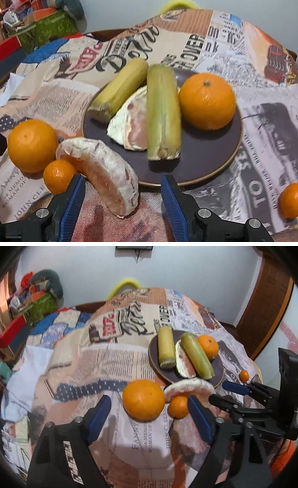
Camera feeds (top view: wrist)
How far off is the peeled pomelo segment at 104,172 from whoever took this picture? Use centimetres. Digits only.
13.1
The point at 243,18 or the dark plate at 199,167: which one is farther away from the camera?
point at 243,18
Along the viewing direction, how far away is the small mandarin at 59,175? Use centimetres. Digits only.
14.0
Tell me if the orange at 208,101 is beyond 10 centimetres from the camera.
yes
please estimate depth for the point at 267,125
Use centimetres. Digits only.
19.8
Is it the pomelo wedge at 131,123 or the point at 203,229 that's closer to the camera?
point at 203,229
